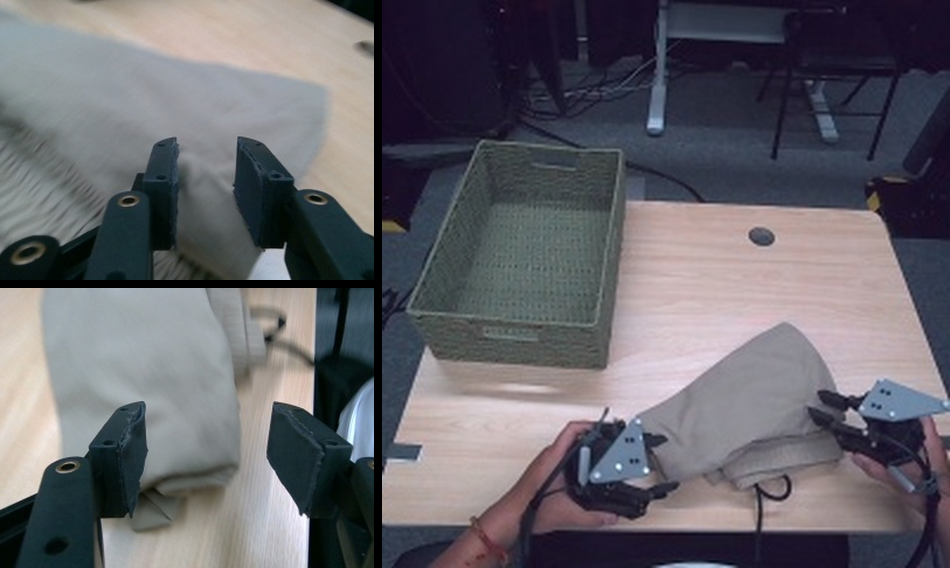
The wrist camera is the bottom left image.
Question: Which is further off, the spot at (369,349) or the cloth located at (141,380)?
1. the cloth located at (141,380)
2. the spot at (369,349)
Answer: 2. the spot at (369,349)

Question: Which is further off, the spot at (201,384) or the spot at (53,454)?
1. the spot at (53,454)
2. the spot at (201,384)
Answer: 1. the spot at (53,454)

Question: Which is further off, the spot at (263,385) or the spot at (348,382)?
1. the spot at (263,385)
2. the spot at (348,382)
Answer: 2. the spot at (348,382)

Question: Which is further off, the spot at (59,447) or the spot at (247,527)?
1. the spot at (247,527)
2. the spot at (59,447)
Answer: 2. the spot at (59,447)

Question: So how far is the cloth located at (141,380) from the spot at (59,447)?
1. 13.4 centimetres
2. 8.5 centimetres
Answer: 2. 8.5 centimetres

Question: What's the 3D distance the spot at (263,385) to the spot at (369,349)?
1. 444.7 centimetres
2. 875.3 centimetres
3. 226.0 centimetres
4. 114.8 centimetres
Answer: 4. 114.8 centimetres

